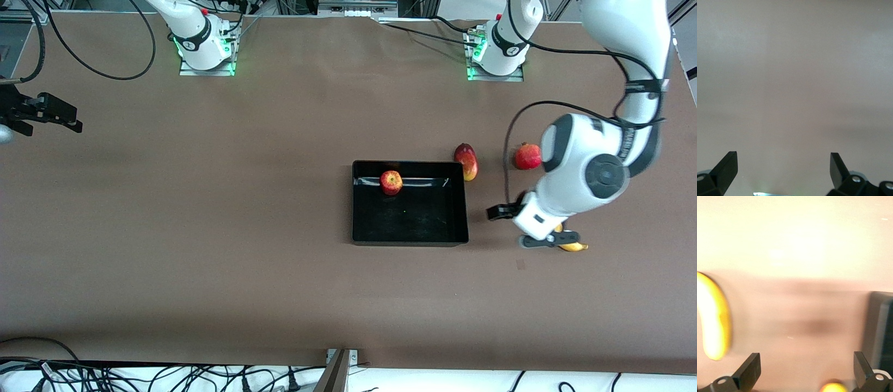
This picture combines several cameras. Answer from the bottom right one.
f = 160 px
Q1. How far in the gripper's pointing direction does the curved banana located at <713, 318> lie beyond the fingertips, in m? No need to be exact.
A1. 0.13

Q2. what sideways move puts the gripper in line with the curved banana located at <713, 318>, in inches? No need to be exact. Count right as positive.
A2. -7

